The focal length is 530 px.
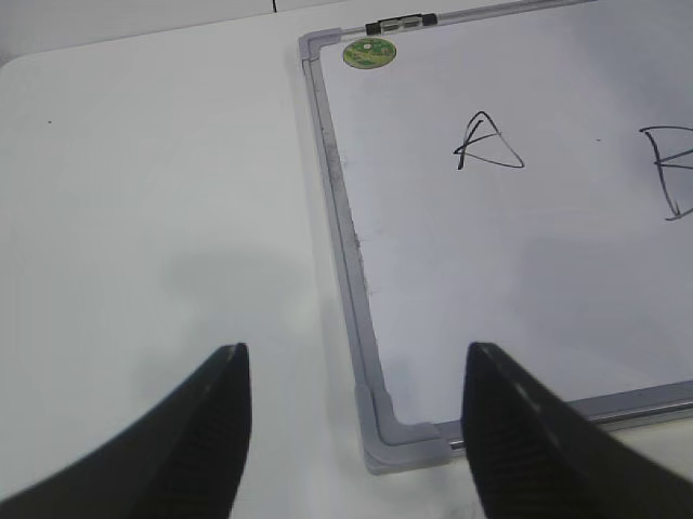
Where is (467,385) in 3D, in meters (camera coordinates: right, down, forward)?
(0.026, 0.031, 0.115)

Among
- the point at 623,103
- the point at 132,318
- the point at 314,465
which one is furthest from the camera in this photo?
the point at 623,103

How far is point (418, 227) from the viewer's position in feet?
1.245

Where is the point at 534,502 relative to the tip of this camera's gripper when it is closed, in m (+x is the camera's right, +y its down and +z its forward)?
(0.026, 0.007, -0.040)

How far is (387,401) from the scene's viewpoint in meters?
0.302

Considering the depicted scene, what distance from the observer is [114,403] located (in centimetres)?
32.0

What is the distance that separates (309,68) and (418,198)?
0.194m

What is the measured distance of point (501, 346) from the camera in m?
0.319

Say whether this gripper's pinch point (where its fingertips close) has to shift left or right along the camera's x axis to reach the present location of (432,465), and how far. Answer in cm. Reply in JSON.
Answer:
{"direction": "right", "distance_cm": 4.3}

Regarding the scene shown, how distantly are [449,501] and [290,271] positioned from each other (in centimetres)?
17.2

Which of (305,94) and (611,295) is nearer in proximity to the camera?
(611,295)

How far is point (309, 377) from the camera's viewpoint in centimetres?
31.9

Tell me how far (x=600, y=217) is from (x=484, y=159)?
0.308 ft

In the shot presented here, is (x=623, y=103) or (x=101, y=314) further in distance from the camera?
(x=623, y=103)

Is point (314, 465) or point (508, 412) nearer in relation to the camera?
point (508, 412)

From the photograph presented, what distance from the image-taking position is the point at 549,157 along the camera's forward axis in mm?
410

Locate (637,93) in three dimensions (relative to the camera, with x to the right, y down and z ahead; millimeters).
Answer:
(241, -123, 445)

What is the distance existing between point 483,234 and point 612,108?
17.2cm

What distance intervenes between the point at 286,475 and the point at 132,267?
0.188 meters

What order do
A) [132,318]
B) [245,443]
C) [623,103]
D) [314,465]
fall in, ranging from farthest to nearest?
[623,103] > [132,318] > [314,465] > [245,443]

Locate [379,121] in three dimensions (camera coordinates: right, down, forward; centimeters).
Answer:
(2.8, -10.2, 45.3)

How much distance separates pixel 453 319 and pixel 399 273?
0.159 feet

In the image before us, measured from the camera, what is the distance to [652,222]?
365 millimetres

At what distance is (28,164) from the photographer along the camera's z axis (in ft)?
1.511

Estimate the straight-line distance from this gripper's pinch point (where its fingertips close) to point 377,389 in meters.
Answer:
0.195

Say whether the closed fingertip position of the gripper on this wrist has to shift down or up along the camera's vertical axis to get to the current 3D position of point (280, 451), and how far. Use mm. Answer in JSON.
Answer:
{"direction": "down", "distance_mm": 84}

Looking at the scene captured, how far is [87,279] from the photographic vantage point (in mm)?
379
